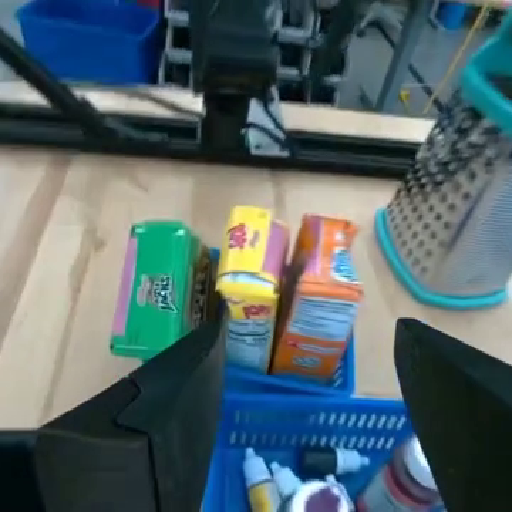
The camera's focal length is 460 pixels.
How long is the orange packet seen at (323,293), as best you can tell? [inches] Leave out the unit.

4.3

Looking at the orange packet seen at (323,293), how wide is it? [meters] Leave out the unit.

0.045

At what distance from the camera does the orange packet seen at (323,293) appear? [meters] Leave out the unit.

0.265

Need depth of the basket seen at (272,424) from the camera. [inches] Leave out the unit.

12.0

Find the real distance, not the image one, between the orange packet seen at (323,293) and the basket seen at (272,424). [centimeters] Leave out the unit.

10.2

